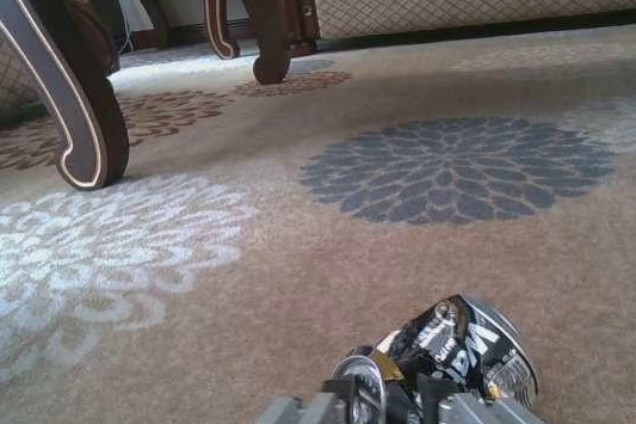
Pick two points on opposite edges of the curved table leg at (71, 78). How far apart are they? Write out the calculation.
Physical span ≈ 8.0 cm
Endpoints: (39, 93), (99, 67)
Span in pixels = √((99 − 39)² + (93 − 67)²) = 65 px
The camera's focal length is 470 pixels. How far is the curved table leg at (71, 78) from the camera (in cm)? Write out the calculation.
Distance from the camera = focal length × physical span / span in pixels = 470 × 8.0 / 65 = 57.8 cm
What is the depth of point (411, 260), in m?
0.388
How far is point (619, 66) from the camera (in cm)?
91.7
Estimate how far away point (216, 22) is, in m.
1.678
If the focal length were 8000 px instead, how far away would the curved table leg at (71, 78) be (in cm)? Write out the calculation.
Distance from the camera = focal length × physical span / span in pixels = 8000 × 8.0 / 65 = 984.6 cm
